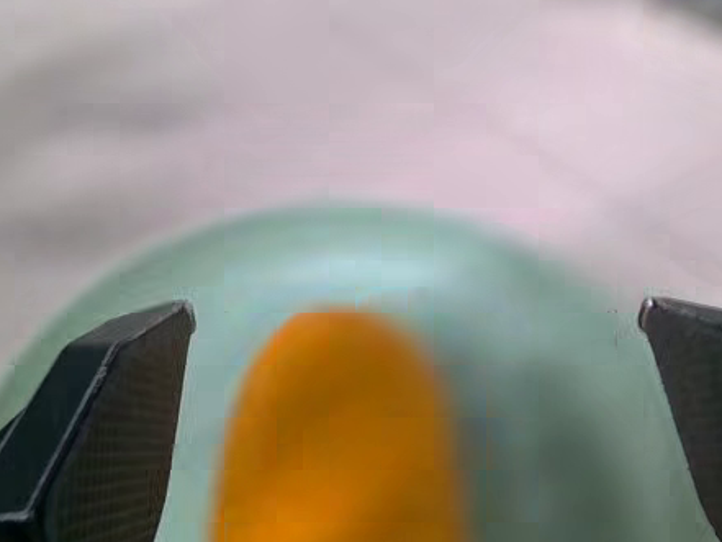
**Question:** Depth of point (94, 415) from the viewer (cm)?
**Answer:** 6.5 centimeters

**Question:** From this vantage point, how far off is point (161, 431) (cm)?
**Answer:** 8.1 centimeters

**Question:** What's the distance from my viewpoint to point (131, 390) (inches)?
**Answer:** 2.9 inches

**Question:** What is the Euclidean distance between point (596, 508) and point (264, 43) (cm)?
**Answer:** 26.7 centimeters

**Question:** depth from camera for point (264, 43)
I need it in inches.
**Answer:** 13.0 inches

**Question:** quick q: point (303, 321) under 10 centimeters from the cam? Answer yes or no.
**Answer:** No

